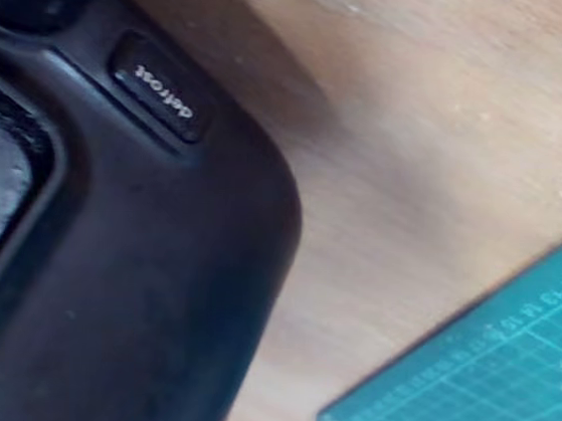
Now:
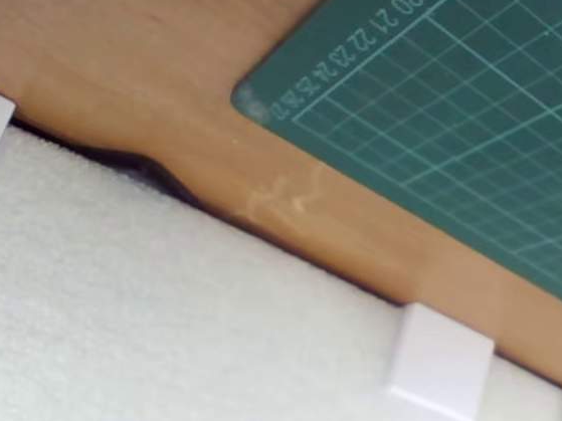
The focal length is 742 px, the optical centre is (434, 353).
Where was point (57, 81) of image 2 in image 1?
hidden
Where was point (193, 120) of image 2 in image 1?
out of view
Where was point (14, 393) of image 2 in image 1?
out of view
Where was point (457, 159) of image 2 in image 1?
out of view
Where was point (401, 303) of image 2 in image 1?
out of view
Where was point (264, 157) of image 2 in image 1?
out of view
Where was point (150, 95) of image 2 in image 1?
[259, 419]
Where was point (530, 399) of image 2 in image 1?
out of view
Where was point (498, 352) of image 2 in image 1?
out of view
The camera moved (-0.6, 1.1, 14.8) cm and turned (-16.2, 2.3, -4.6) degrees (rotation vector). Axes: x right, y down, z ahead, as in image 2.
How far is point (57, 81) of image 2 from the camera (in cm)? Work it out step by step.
Match in image 1: hidden, so can't triangulate
Estimated depth ≈ 36.2 cm
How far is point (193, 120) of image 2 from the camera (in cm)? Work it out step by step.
Match in image 1: out of view, so can't triangulate
Estimated depth ≈ 36.0 cm
